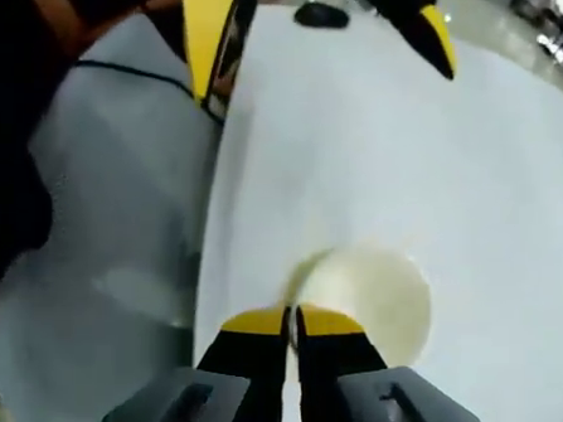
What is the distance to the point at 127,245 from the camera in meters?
0.209

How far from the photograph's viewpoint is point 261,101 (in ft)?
1.037

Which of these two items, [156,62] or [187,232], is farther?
[187,232]

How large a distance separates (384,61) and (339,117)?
0.531ft

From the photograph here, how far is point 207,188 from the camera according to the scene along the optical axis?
0.293 m

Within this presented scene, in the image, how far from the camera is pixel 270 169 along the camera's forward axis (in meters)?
0.283

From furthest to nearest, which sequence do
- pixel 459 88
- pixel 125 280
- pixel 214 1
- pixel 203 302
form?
pixel 459 88 > pixel 203 302 > pixel 125 280 > pixel 214 1

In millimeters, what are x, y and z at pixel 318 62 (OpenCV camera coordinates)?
(53, -217, 346)

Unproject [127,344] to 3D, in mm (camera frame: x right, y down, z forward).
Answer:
(-146, 131, 202)

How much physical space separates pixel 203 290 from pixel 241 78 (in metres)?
0.272

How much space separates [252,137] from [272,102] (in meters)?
0.060

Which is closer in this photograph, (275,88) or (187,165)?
(187,165)

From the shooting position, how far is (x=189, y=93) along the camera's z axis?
10.17 inches

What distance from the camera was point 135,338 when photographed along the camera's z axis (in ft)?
0.688

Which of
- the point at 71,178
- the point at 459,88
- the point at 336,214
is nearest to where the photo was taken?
the point at 71,178

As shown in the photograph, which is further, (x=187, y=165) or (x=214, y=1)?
(x=187, y=165)

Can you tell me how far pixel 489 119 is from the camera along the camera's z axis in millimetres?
328

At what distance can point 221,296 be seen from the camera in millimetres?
237

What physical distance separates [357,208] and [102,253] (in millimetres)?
246

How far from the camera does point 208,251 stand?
0.252 metres

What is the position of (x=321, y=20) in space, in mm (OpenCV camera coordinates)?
(68, -328, 375)

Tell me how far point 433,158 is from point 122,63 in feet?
1.183

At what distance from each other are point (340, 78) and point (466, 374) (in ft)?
1.367
